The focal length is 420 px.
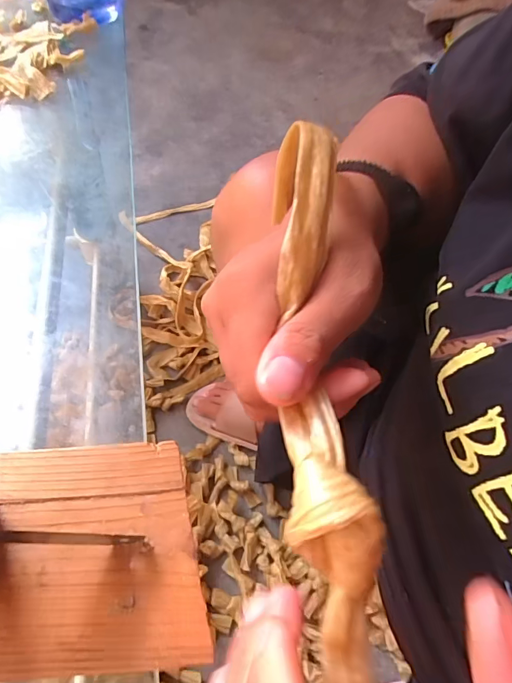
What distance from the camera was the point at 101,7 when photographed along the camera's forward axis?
0.53 meters

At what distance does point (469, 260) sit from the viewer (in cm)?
23.6

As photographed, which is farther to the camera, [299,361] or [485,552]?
[485,552]

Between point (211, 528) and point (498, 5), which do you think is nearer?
point (211, 528)

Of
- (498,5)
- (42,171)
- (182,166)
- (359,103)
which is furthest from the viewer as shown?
(498,5)

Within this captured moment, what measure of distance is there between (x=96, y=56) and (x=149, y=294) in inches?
16.17

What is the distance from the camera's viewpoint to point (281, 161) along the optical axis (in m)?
0.26

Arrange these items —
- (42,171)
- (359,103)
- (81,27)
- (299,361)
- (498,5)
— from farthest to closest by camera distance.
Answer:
(498,5), (359,103), (81,27), (42,171), (299,361)

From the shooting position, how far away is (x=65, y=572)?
0.16 m

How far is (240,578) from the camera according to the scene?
23.04 inches

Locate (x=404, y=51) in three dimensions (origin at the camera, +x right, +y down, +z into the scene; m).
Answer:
(0.510, -1.056, 1.621)

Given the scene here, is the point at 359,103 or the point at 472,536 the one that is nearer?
the point at 472,536

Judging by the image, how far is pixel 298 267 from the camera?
166mm

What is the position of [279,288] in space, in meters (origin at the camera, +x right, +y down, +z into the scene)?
(0.007, -0.021, 0.166)

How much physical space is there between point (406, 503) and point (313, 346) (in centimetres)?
18.4

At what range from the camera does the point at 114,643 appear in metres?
0.16

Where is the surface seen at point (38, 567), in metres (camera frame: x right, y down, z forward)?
(-0.092, 0.095, 0.162)

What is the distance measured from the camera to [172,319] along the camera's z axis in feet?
2.62

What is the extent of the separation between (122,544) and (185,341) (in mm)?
603

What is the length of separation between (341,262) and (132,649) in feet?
0.57

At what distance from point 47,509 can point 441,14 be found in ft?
6.43

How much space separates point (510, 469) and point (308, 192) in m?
0.15

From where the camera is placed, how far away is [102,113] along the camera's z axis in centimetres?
41.5
